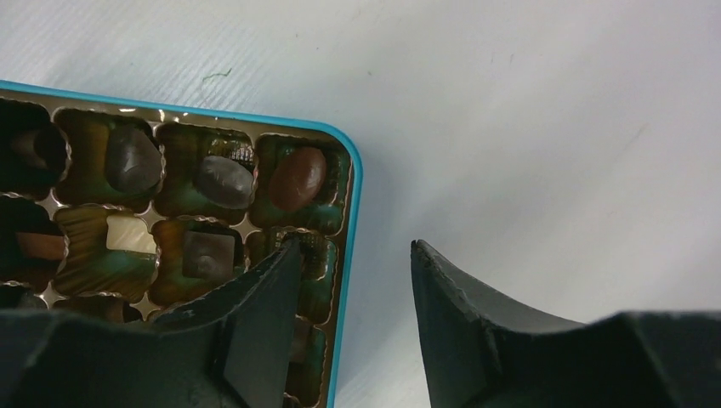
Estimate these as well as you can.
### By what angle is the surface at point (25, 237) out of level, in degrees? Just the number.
8

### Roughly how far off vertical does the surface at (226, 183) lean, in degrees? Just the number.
84

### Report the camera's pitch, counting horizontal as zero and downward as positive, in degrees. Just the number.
82

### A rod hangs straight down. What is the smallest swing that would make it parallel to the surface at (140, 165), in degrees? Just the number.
81

